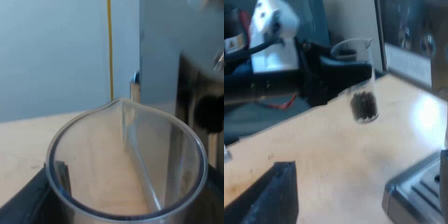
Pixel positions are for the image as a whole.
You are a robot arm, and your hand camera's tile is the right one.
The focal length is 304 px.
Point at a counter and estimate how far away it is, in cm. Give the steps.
Position in the image: (326, 153)
Endpoints: (229, 149), (435, 149)
Size in pixels = 435 - 229 = 206 px
True size ≈ 43.3 cm
Distance from the camera = focal length * true size / size in pixels = 304 * 43.3 / 206 = 63.9 cm
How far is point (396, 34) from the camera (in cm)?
28.9
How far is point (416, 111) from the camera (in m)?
0.683
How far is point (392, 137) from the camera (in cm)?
61.8
